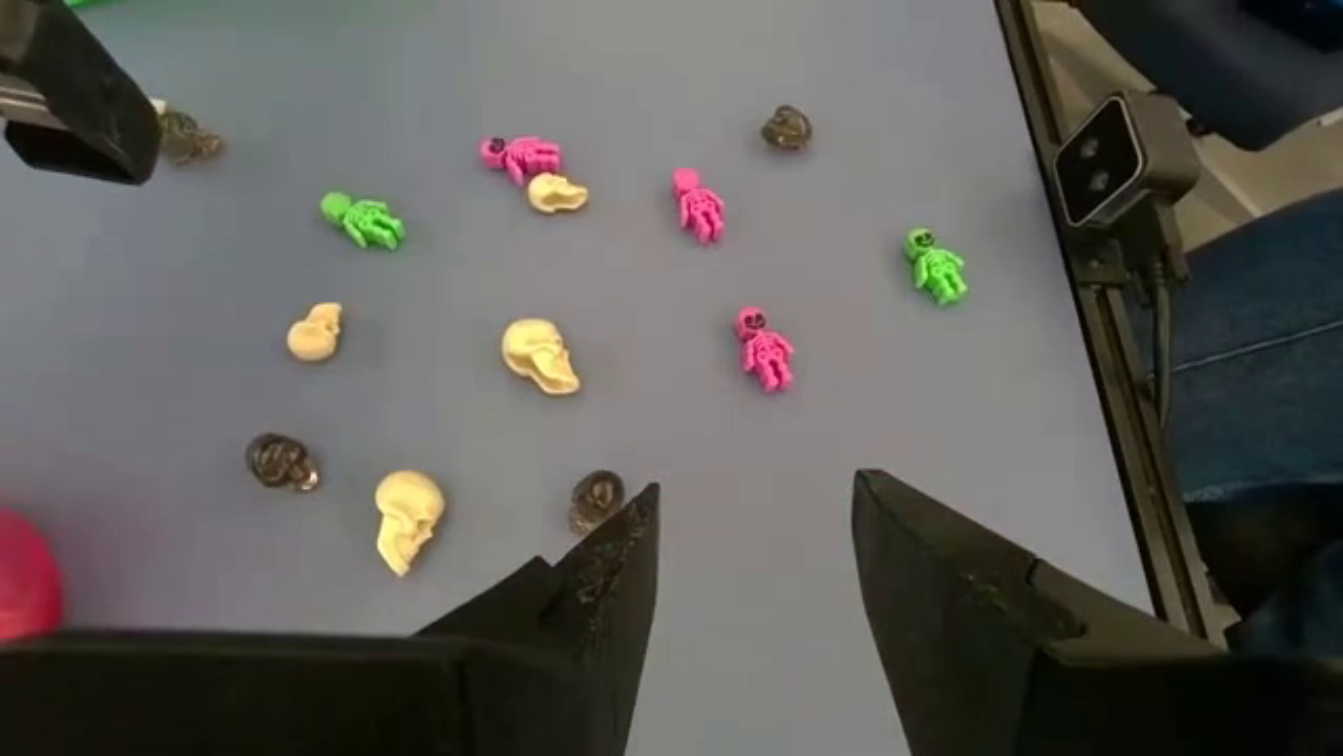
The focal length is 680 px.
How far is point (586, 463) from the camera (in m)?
0.253
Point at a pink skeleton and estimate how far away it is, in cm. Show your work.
Position in the image: (766, 349)
Opposite edges: (736, 322), (790, 384)
Size in the image = sqrt((790 - 736)^2 + (384 - 322)^2) = 82 px
Actual size ≈ 3.2 cm
Depth = focal length * actual size / size in the image = 680 * 3.2 / 82 = 26.5 cm
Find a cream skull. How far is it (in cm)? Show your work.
Position in the image: (408, 496)
Opposite edges: (377, 550), (427, 477)
Size in the image = sqrt((427 - 377)^2 + (550 - 477)^2) = 88 px
Actual size ≈ 2.8 cm
Depth = focal length * actual size / size in the image = 680 * 2.8 / 88 = 21.6 cm
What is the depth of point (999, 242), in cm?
30.8
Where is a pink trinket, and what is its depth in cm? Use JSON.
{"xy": [701, 206], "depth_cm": 29.2}
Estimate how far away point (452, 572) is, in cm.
23.4
